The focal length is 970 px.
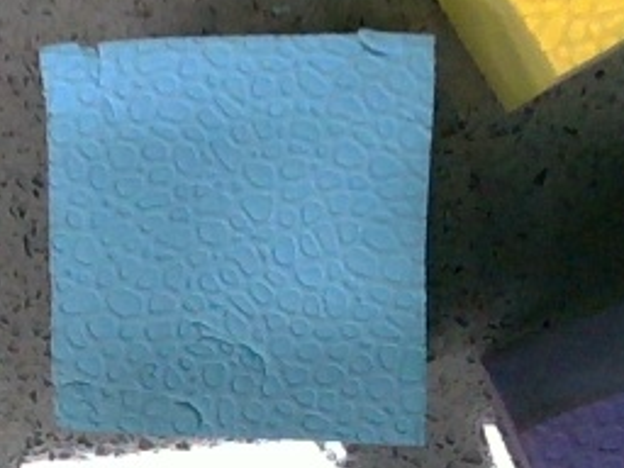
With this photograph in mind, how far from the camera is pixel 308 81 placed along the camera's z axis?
0.137 m

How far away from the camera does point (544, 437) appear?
0.445 feet

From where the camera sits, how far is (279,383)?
0.140 metres

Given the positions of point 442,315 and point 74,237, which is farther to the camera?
point 442,315

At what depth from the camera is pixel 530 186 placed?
189 mm

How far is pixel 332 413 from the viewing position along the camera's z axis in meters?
0.139

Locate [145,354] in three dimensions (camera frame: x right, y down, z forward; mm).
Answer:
(-24, 17, 141)

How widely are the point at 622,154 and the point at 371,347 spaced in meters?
0.077

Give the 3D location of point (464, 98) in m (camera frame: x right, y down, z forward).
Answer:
(0.029, -0.026, 0.190)

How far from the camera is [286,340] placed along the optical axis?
0.140 meters

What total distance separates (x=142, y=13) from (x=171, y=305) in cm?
8.0

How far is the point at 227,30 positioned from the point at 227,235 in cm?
6.9

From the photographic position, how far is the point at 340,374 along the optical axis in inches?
5.47

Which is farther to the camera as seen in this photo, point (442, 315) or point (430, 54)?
point (442, 315)

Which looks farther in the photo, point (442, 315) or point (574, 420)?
point (442, 315)

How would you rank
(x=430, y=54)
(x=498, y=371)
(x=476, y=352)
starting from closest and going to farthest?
(x=430, y=54) → (x=498, y=371) → (x=476, y=352)

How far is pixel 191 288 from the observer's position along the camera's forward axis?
14.0 cm

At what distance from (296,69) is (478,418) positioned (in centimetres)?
8.7

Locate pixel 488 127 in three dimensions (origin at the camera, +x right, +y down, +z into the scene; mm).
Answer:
(34, -21, 190)

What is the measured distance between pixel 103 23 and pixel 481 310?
96 mm

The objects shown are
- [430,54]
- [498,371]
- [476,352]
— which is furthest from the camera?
[476,352]

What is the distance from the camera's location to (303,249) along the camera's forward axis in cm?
13.9

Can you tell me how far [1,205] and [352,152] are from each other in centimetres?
9.5
